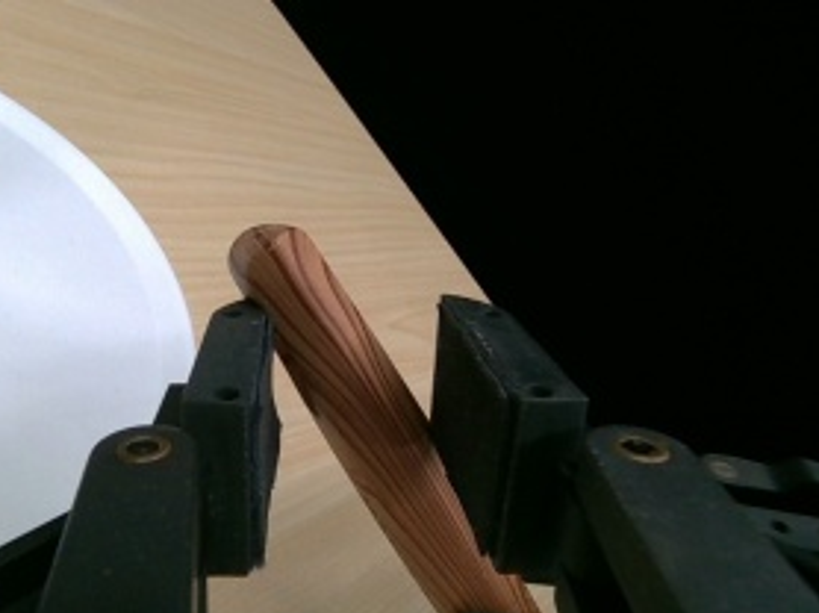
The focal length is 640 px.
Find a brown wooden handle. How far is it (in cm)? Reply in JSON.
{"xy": [349, 378], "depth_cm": 11.0}
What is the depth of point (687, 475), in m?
0.069
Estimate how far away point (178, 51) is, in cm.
37.9
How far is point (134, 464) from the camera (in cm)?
7.2
